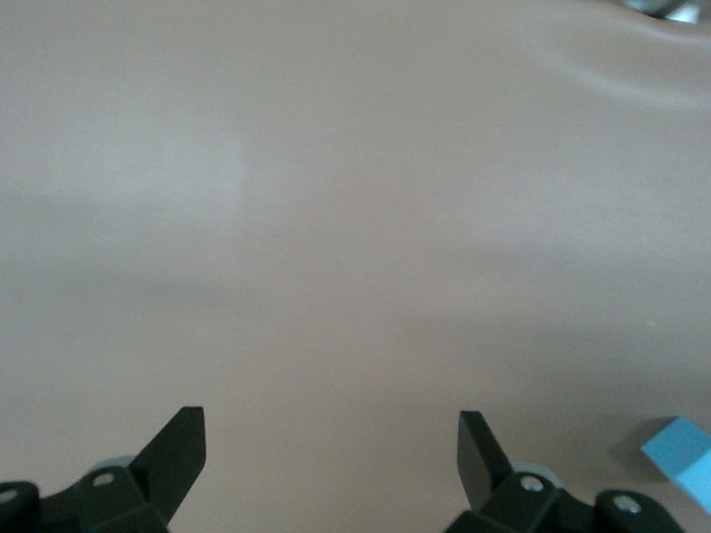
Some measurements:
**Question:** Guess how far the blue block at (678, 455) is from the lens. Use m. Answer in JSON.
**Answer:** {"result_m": 0.473}

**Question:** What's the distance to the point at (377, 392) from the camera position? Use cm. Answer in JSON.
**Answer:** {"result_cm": 51.1}

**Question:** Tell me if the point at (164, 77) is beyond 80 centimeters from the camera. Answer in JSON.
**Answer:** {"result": false}

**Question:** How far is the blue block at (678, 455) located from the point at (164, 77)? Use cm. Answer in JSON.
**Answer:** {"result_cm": 70.8}

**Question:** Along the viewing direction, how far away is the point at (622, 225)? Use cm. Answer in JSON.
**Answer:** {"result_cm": 47.7}

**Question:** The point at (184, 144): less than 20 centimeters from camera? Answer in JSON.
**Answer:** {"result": false}

